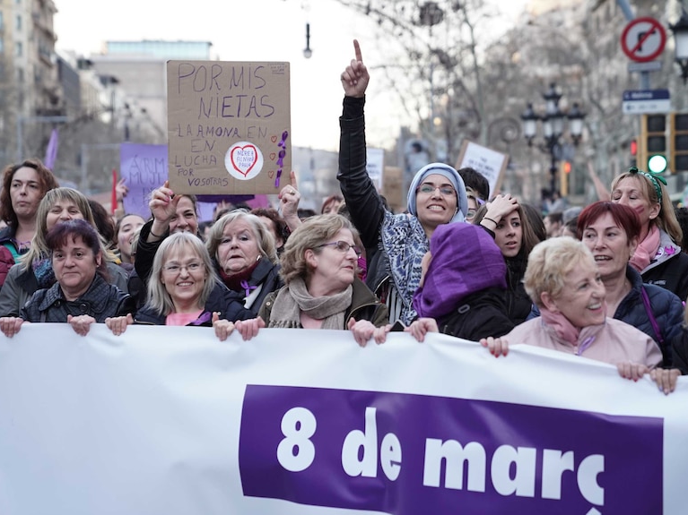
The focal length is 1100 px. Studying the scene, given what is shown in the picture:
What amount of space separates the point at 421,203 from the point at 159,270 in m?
1.21

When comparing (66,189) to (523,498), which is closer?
(523,498)

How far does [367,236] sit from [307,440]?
1258 mm

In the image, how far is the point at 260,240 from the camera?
5.72m

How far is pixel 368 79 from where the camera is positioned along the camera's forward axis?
5.03 metres

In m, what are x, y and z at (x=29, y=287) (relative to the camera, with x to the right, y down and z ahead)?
(-1.54, 0.14, 5.38)

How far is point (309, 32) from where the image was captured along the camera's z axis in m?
9.28

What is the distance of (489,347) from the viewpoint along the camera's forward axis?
396 cm

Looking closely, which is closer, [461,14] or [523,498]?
[523,498]

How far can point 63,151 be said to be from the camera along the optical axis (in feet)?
210

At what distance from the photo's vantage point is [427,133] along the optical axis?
1426 inches

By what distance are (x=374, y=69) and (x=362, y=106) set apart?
997 inches

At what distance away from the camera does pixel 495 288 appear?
415 centimetres

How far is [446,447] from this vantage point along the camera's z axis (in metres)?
3.95

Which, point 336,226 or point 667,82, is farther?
point 667,82

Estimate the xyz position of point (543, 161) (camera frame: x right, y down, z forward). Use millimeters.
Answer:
(13980, -6739, 76924)

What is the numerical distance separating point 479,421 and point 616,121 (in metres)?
56.2

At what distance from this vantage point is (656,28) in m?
16.8

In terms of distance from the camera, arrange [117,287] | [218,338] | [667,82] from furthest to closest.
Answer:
[667,82] > [117,287] > [218,338]

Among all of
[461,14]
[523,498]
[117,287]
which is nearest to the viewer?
[523,498]

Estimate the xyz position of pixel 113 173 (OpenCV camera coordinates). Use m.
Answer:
(-2.28, -0.83, 10.88)

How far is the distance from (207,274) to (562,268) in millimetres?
1756

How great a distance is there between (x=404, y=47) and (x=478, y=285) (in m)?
26.2
